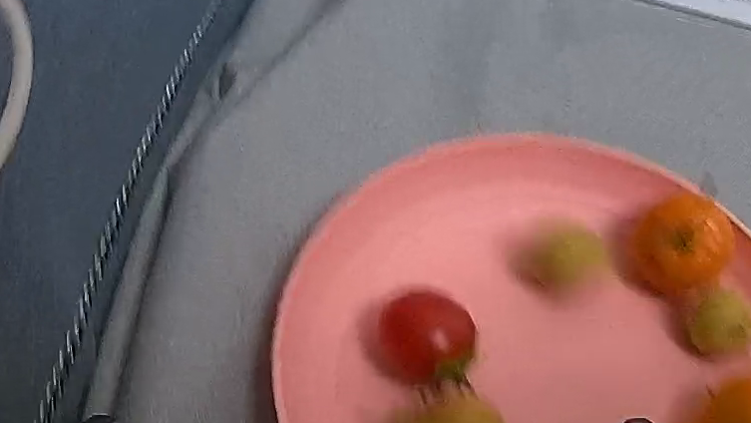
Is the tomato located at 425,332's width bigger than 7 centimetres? no
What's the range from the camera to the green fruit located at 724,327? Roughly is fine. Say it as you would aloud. twenty-five centimetres
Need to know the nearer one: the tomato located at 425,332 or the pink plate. the tomato
